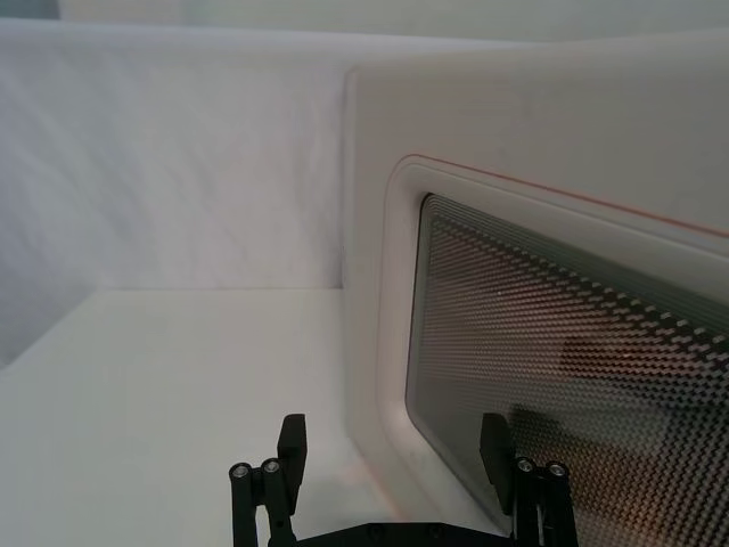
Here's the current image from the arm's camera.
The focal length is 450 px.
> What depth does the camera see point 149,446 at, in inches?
~12.3 in
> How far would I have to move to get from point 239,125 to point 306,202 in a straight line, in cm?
~11.1 cm
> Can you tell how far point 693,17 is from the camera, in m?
~0.591 m
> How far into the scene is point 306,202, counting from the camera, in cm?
~53.2 cm
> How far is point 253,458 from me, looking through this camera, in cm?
~30.5 cm
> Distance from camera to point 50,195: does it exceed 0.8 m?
no
